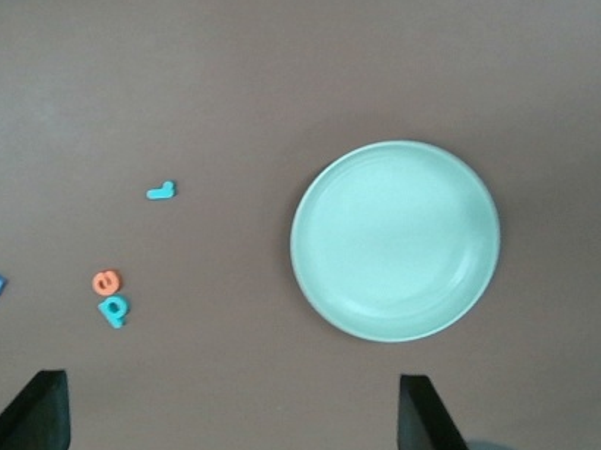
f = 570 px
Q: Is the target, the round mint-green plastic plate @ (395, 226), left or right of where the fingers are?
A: Right
